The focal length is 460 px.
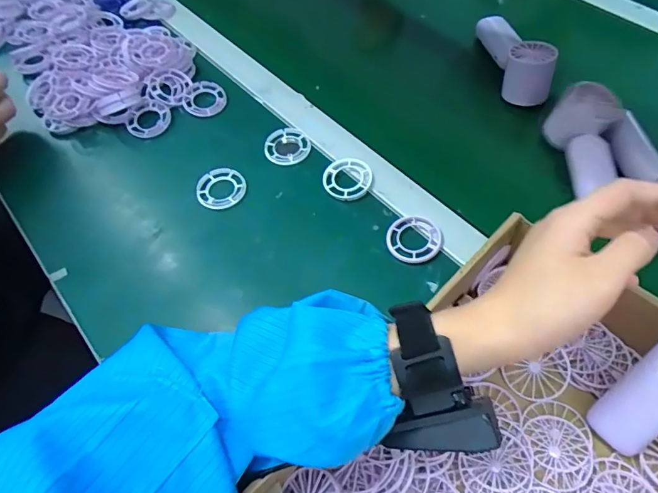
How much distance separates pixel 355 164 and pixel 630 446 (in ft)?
1.17

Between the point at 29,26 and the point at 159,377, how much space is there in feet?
2.54

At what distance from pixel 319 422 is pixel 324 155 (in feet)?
1.14

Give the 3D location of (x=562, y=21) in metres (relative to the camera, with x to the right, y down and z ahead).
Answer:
(0.611, -0.590, 1.156)

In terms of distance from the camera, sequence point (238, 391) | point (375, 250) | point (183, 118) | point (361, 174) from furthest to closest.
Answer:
point (183, 118) → point (361, 174) → point (375, 250) → point (238, 391)

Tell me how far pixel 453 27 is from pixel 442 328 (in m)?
0.79

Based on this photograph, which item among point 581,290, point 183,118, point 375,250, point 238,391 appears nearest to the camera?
point 581,290

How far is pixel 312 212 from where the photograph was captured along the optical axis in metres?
0.49

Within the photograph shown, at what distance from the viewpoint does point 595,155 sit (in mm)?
456

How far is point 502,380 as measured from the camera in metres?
0.37

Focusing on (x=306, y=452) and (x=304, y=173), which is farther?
(x=304, y=173)

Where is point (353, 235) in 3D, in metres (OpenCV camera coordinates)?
(0.026, -0.011, 0.468)

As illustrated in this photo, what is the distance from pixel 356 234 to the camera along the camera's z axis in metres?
0.47

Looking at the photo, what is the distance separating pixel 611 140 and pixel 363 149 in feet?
0.87

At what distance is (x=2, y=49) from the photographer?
755mm

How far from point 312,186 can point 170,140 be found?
20.8 centimetres

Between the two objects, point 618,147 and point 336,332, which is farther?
point 618,147

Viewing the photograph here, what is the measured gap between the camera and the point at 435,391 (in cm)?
27.2

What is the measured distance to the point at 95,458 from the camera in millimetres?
233

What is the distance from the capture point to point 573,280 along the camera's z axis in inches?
9.35

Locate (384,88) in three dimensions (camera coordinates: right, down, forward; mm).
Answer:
(156, -435, 1252)

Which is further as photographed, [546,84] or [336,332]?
[546,84]

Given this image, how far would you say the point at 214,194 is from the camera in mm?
519
